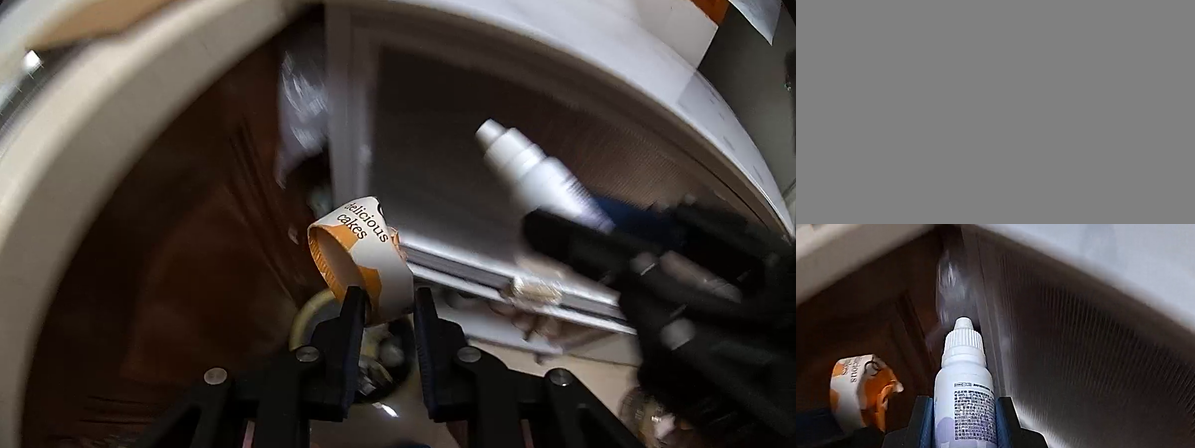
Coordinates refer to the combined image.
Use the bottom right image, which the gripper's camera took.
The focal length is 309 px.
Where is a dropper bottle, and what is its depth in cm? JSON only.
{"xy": [963, 415], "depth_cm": 10.7}
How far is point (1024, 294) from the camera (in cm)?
28.0
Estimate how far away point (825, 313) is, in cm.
28.1
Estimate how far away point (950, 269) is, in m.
0.312
